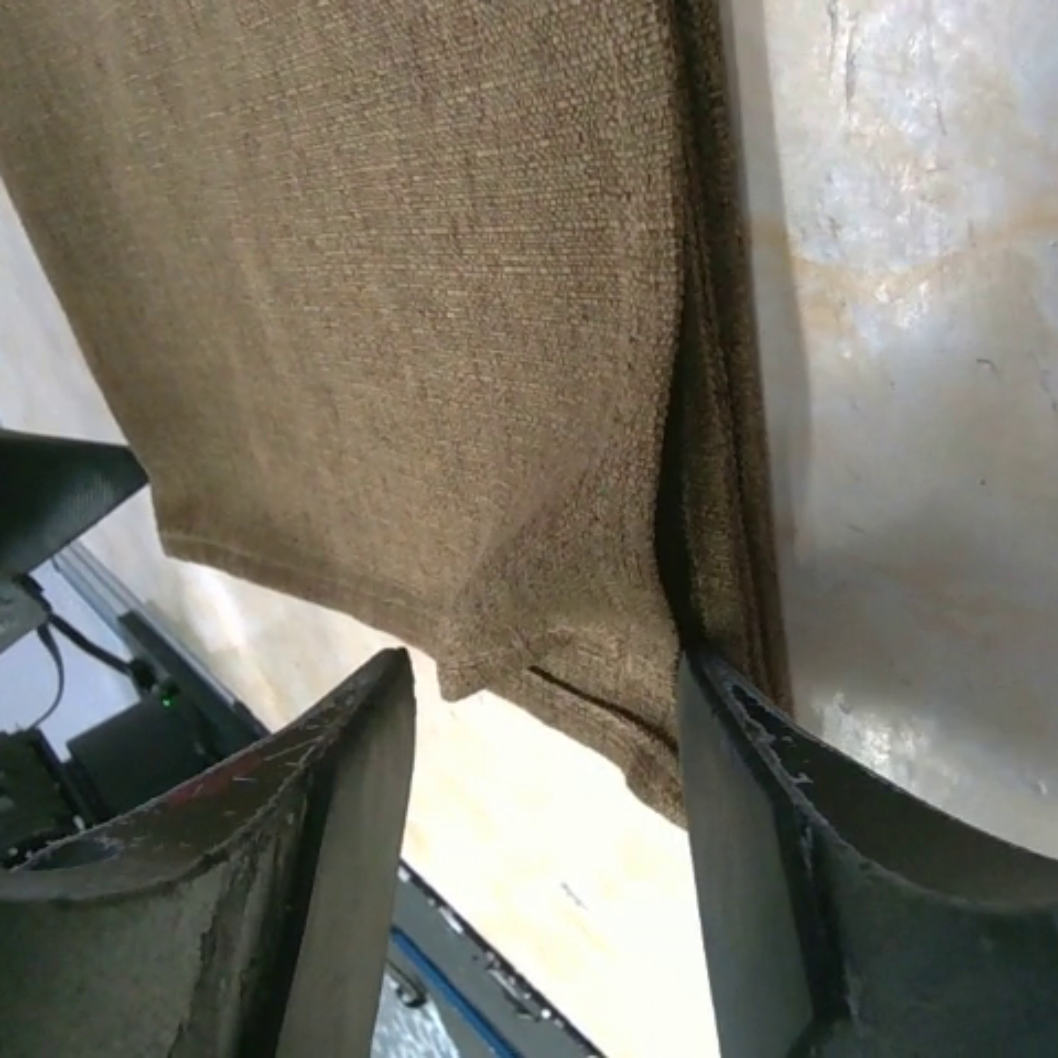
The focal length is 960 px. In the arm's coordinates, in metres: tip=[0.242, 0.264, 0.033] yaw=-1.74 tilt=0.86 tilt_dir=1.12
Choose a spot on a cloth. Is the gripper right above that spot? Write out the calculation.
Cloth: pixel (380, 208)
Going straight down, the gripper lands at: (595, 636)
Error right in the picture ≈ -0.056 m
Error up in the picture ≈ 0.054 m
Picture right, in the arm's axes = (cos(yaw), sin(yaw)) = (cos(-1.74), sin(-1.74)) = (-0.168, -0.986)
Picture up, in the arm's axes = (-sin(yaw), cos(yaw)) = (0.986, -0.168)
Move = error right × picture right + error up × picture up = -0.056 × (-0.168, -0.986) + 0.054 × (0.986, -0.168) = (0.063, 0.046) m
Target = tip + move = (0.242, 0.264) + (0.063, 0.046) = (0.305, 0.310) m
Length of the move = √(0.063² + 0.046²) = 0.078 m
Lined up (within 0.02 m)? 0.078 ≥ 0.02, so no
